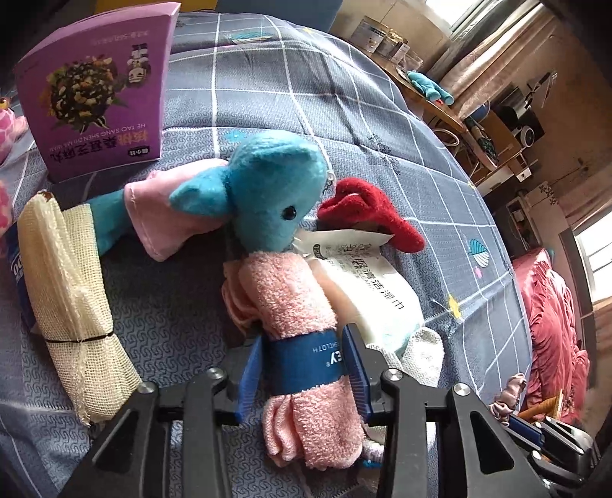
### What is the depth value of point (x=370, y=221) in centimetres? No need to be exact. Number only.
16

### What is the depth value of point (x=468, y=190) in centimetres? No need to be exact. Number only.
39

### What is the depth value of point (x=424, y=295) in centimetres? No need to be exact. Number only.
20

